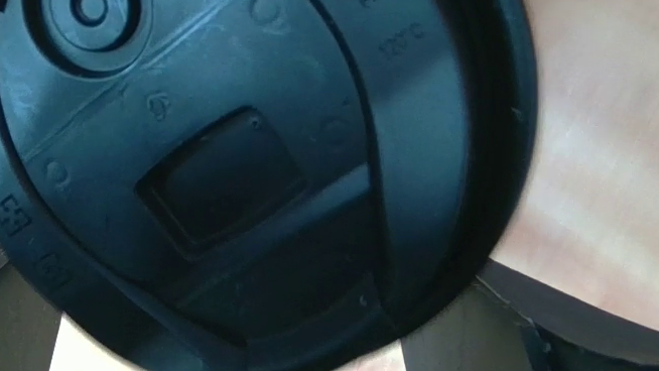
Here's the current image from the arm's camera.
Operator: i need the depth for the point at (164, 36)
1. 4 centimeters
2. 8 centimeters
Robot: 2
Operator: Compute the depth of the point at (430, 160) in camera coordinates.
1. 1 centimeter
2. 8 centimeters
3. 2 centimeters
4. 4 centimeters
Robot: 2
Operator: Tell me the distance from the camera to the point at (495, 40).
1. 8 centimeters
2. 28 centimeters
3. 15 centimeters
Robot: 1
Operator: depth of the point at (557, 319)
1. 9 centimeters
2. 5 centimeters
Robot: 1
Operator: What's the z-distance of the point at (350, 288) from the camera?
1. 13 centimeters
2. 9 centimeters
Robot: 2
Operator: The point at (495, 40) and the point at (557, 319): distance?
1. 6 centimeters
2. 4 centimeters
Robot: 2
